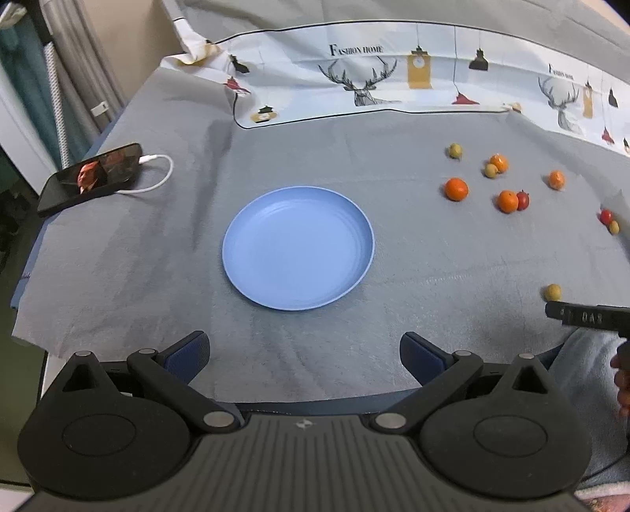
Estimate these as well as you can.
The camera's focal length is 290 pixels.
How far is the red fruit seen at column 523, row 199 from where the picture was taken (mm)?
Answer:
Depth: 383 millimeters.
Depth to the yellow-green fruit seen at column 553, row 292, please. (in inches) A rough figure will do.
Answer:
Around 12 inches.
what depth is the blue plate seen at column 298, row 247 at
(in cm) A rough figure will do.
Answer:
39 centimeters or so.
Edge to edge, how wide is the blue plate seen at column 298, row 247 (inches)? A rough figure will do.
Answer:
Probably around 8 inches.
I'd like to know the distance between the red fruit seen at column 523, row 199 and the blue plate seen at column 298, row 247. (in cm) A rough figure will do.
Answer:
Around 38 centimeters.
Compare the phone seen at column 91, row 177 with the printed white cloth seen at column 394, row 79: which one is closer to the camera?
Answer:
That's the phone.
